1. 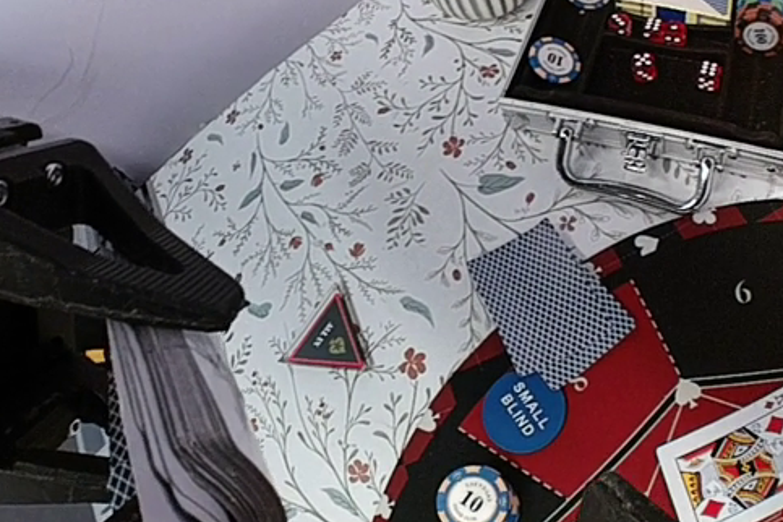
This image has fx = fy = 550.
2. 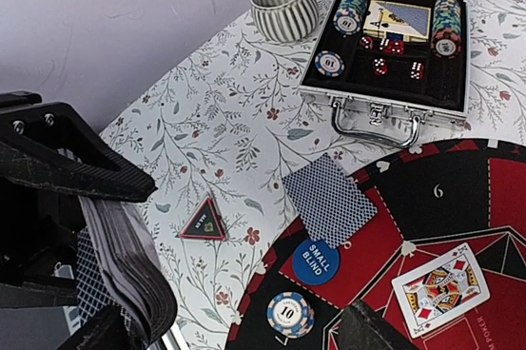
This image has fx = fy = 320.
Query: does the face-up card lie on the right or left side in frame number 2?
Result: right
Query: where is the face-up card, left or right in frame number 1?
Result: right
